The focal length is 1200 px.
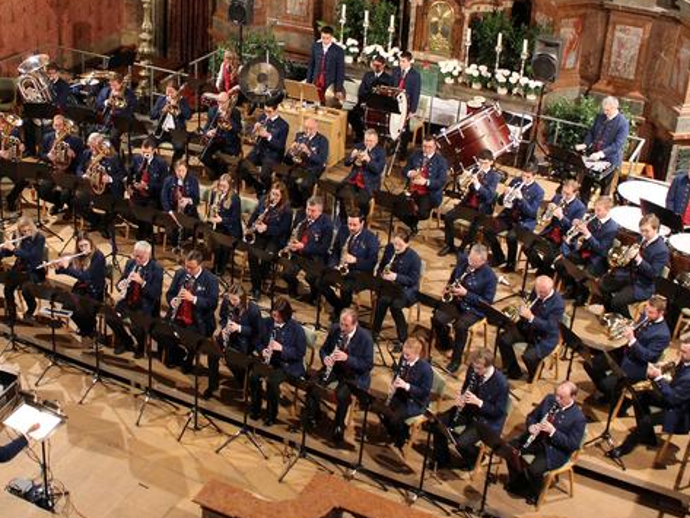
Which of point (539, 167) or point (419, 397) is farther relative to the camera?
point (539, 167)

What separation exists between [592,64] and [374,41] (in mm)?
3056

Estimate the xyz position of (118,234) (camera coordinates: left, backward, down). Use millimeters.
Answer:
(2765, -14608, -303)

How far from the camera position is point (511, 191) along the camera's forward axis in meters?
13.0

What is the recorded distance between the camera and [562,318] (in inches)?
472

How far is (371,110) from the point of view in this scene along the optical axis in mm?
14630

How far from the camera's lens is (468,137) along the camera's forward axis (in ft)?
45.6

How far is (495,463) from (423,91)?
22.0ft

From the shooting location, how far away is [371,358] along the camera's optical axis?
36.0ft

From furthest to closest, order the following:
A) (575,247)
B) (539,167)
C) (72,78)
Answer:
(72,78), (539,167), (575,247)

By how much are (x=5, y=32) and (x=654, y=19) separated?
9264mm

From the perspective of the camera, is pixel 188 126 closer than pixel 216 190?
No

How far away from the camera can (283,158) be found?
1441 cm

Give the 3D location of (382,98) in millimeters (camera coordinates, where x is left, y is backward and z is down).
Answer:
(-444, -14047, -1878)

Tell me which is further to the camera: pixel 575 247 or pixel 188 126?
pixel 188 126

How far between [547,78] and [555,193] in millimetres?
1359

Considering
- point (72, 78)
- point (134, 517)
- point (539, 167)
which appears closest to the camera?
point (134, 517)

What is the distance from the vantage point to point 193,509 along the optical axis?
10.4 m

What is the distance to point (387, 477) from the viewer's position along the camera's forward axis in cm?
1094

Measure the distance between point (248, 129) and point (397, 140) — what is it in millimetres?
2169

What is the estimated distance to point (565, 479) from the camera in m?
10.9

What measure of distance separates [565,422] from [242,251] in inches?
175

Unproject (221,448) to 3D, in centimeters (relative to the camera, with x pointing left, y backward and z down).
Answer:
(117, -1129, 179)
